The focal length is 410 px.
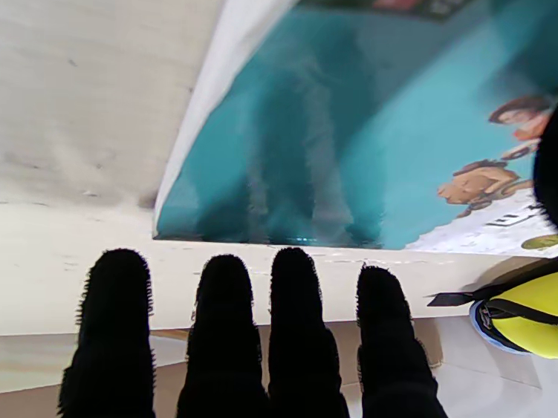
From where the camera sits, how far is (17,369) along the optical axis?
49.4 centimetres

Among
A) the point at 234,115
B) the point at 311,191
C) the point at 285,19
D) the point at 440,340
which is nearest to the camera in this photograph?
the point at 285,19

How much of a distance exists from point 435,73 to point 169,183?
3.44 inches

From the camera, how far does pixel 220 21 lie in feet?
0.233

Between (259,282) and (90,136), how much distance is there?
7.13 inches

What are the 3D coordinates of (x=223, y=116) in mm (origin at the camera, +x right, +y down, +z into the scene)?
(-12, -21, 93)

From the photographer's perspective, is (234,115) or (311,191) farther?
(311,191)

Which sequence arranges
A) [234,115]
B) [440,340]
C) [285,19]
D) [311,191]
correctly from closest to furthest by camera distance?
[285,19], [234,115], [311,191], [440,340]

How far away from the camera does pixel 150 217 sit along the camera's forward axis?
161mm

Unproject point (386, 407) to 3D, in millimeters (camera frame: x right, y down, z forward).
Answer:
(26, 48, 98)

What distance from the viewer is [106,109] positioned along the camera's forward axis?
9.8 centimetres

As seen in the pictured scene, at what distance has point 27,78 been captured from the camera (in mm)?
88

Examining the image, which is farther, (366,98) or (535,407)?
(535,407)

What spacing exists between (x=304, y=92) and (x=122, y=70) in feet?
0.120

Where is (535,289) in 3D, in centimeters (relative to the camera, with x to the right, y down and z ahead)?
(18.1, 5.8, 26.8)

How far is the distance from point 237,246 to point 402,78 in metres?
0.135

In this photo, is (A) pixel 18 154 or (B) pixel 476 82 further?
(A) pixel 18 154

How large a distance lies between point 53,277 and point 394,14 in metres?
0.234

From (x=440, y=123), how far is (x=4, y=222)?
155 mm

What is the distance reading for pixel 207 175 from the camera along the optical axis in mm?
122

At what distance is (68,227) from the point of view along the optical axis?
6.64 inches

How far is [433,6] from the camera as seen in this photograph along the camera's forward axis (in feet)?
0.199

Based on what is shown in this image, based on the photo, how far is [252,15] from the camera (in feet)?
0.220
